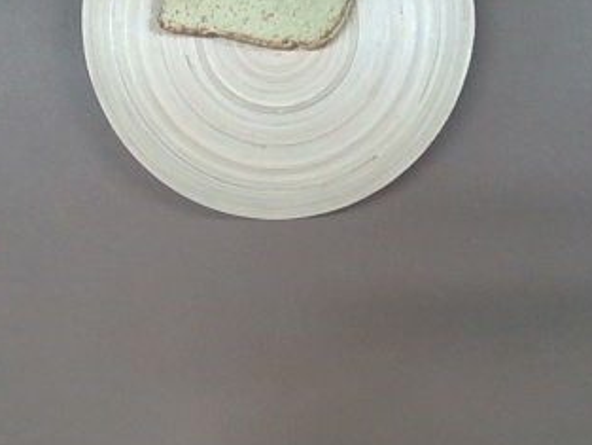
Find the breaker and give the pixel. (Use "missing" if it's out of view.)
missing
